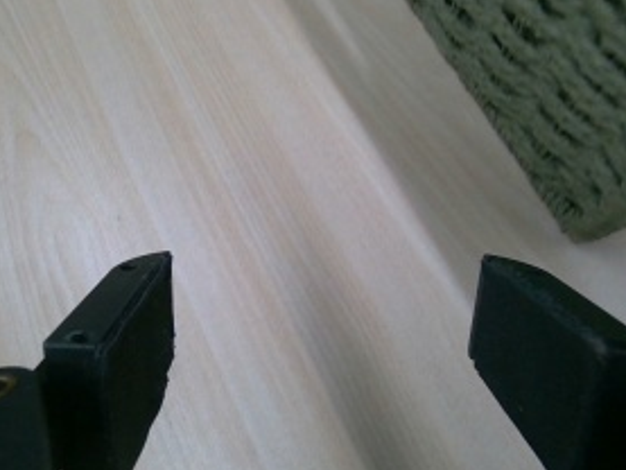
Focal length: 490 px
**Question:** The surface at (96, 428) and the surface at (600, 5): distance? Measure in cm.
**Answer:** My estimate is 14.1 cm.

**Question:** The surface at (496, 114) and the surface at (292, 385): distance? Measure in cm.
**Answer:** My estimate is 12.1 cm.

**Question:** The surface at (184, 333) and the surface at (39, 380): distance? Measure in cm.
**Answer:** My estimate is 11.3 cm.

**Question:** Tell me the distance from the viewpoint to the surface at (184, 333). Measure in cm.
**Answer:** Around 17.6 cm.

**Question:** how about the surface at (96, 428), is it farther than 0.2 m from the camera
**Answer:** no

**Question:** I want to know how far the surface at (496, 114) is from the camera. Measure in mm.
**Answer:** I'd estimate 183 mm.

